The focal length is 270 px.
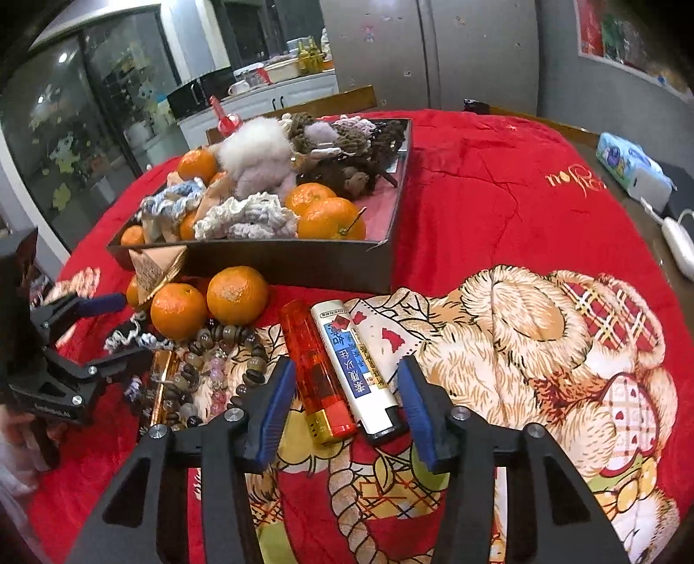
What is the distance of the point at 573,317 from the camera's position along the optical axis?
11.4 centimetres

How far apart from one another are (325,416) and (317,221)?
0.327 ft

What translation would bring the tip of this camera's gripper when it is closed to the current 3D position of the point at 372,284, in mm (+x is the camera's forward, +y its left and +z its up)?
(19, -13, 42)

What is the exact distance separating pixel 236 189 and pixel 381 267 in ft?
0.40

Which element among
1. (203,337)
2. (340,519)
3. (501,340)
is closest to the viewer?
(340,519)

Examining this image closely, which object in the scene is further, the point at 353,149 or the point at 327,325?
the point at 353,149

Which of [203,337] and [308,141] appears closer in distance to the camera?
[203,337]

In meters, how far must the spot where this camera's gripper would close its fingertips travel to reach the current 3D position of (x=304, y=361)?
0.02

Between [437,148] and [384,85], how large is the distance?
95.2cm

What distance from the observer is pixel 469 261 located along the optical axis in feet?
0.51

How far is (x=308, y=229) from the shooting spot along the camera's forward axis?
14.5cm

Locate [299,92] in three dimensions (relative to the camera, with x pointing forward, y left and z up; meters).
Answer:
(1.265, 0.280, 1.228)

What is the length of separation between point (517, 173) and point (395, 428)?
26.3cm

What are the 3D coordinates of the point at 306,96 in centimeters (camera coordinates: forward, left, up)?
(128.3, 24.4, 120.5)

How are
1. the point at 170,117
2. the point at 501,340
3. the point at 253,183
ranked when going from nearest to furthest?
the point at 501,340 → the point at 253,183 → the point at 170,117

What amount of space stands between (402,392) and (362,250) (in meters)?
0.07

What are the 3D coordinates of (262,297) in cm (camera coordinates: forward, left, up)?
(15.1, 4.9, -0.1)

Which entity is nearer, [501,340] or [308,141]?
[501,340]

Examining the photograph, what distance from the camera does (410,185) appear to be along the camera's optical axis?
21.7 cm

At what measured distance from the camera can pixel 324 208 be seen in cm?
14.3

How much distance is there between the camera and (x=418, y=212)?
0.630 feet

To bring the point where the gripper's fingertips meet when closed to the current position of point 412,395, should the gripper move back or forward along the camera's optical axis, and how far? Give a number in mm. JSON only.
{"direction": "back", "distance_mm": 38}

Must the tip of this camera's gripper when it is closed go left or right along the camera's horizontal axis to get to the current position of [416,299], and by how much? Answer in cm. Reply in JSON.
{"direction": "right", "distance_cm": 3.8}

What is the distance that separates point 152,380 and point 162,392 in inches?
0.56

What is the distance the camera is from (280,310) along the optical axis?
0.16m

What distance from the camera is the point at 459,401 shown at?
106 mm

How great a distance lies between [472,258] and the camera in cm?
15.7
